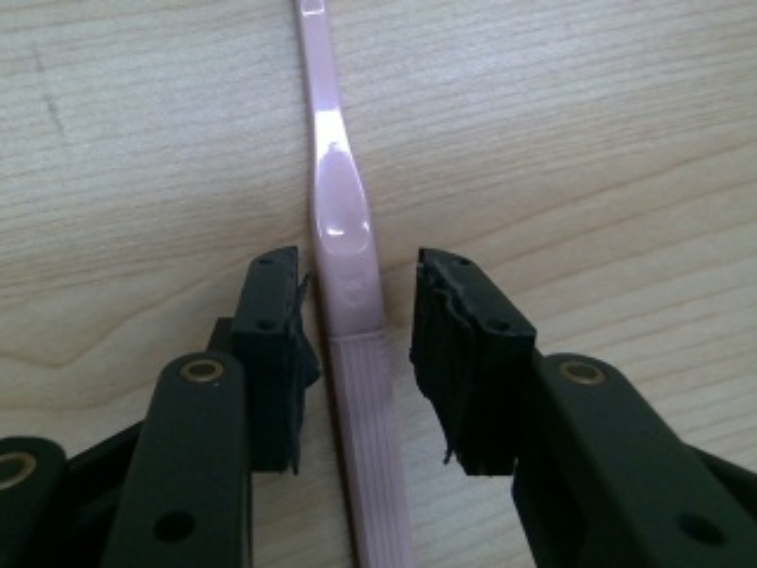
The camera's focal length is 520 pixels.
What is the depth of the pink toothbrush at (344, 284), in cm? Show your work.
Physical size: about 1.1 cm
Opposite edges: (321, 287), (380, 280)
Size in pixels = sqrt((380 - 321)^2 + (287 - 280)^2) = 59 px
Depth = focal length * physical size / size in pixels = 520 * 1.1 / 59 = 9.7 cm
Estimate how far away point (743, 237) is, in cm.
11.8
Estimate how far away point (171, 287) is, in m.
0.11
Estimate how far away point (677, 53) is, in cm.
11.1
